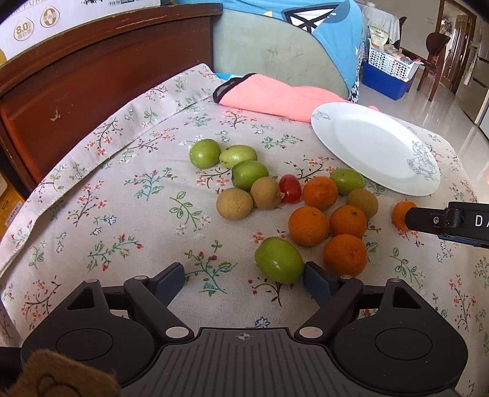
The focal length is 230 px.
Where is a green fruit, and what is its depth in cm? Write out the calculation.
Location: (204, 153)
Endpoints: (190, 159), (220, 149)
Size in pixels = √((220 − 190)² + (159 − 149)²) = 32 px
Physical size ≈ 3.3 cm
Depth = focal length × physical size / size in pixels = 230 × 3.3 / 32 = 23.7 cm
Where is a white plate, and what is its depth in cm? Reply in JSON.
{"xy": [369, 141], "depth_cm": 27.8}
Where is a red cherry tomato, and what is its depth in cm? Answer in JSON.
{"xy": [289, 183], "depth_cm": 19.9}
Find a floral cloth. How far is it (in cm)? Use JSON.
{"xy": [124, 207], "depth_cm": 20.0}
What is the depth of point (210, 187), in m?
0.219
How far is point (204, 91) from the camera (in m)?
0.379
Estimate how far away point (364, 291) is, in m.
0.087
